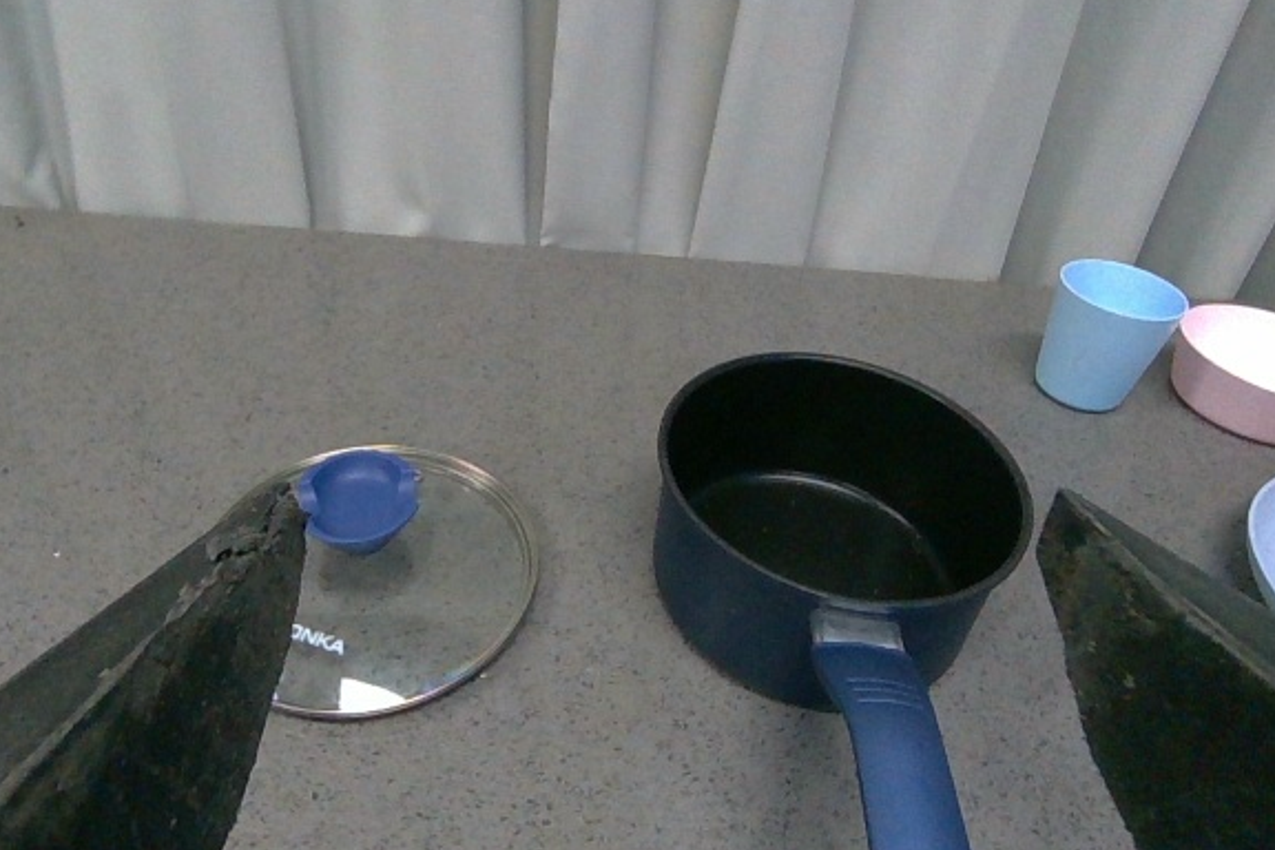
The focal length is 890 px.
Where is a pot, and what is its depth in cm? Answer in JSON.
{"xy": [842, 512], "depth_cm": 48.1}
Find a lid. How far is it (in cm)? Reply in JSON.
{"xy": [410, 605], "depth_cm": 42.0}
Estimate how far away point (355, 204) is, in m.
0.74
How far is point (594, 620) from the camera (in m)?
0.42
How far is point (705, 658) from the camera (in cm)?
40.7
